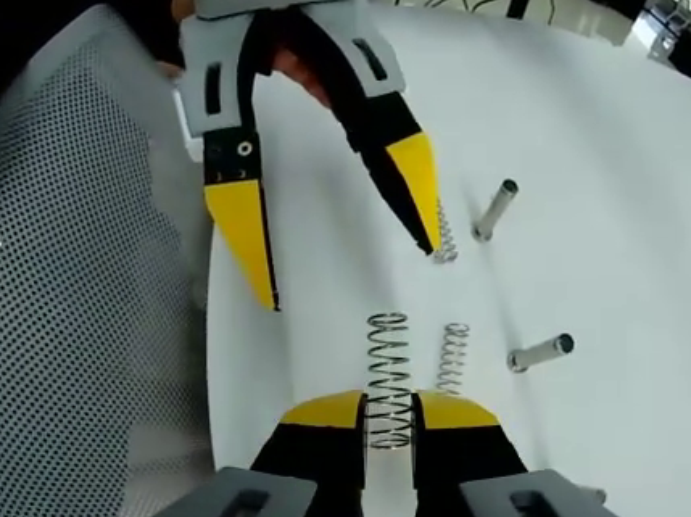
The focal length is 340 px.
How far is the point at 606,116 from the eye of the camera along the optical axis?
31.6cm

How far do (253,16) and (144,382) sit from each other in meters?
0.217

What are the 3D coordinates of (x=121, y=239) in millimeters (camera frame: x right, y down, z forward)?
(-148, -11, 189)

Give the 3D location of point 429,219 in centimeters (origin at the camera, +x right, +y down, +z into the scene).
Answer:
(3.4, -1.6, 13.7)

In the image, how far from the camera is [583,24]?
2.108 meters

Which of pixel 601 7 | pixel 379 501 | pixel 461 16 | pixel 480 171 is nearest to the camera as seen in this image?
pixel 379 501

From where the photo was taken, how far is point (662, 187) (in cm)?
26.7

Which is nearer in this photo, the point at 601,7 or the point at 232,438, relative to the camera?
the point at 232,438

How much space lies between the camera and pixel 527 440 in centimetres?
17.4

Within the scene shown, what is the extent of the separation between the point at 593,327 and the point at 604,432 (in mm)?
83

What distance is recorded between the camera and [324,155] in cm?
27.4

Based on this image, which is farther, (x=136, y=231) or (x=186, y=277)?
(x=186, y=277)

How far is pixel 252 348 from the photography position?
0.679 feet

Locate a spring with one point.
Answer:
(392, 368)

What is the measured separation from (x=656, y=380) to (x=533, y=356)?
0.502 feet

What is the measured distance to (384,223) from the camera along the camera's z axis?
245 millimetres

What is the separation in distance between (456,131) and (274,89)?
0.188 meters

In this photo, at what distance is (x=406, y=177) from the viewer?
13.2 centimetres
